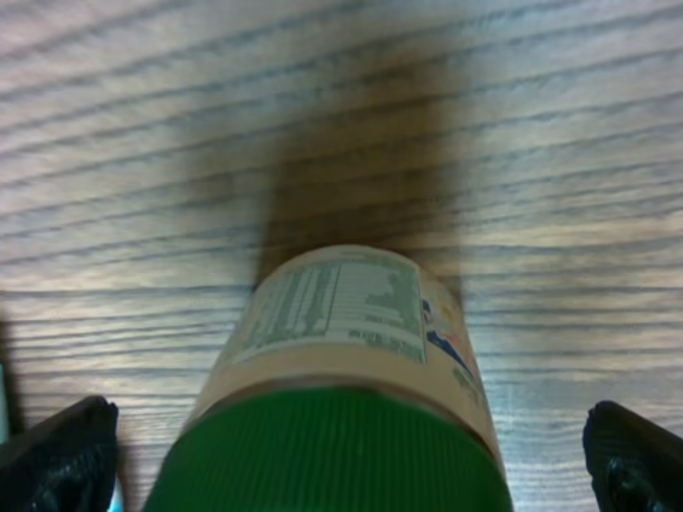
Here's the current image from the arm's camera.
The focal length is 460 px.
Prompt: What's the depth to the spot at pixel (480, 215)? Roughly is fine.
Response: 12 centimeters

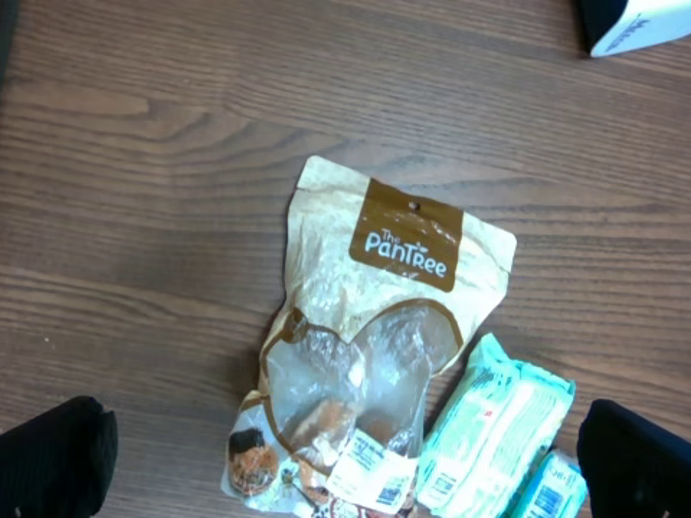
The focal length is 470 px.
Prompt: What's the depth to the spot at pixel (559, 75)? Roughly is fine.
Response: 33 centimeters

